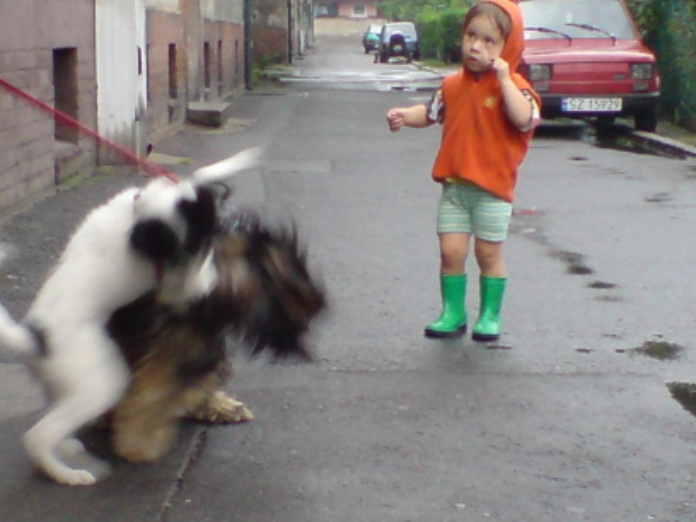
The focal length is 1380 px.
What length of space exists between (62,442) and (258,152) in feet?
3.14

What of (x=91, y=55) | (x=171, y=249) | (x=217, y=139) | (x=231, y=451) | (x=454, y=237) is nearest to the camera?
(x=171, y=249)

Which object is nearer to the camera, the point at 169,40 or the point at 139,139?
the point at 139,139

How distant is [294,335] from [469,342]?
205 cm

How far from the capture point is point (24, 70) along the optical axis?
856cm

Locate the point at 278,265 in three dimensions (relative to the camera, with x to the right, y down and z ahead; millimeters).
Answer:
(-175, 11, 3499)

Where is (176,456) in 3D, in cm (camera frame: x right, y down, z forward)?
(-49, 56, 395)

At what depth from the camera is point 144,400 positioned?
3721mm

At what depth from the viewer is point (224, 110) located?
58.3 feet

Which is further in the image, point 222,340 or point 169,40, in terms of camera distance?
point 169,40

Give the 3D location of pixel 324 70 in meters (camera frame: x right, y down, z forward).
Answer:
(-0.72, -5.91, 42.87)

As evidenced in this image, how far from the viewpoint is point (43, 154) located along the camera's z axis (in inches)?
359

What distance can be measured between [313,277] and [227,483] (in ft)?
2.02

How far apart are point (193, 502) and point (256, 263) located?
652mm

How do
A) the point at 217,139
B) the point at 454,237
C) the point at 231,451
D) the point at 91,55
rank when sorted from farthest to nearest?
the point at 217,139 > the point at 91,55 > the point at 454,237 > the point at 231,451

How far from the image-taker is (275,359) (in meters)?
3.62

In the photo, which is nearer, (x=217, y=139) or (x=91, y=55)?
(x=91, y=55)

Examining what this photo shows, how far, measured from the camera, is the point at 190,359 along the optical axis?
3600mm

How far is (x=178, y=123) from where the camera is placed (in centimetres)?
1591

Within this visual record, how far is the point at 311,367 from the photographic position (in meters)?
5.04

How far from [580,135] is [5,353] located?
41.2 feet

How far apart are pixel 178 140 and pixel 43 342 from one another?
1110 cm

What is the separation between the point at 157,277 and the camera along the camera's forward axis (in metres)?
3.45
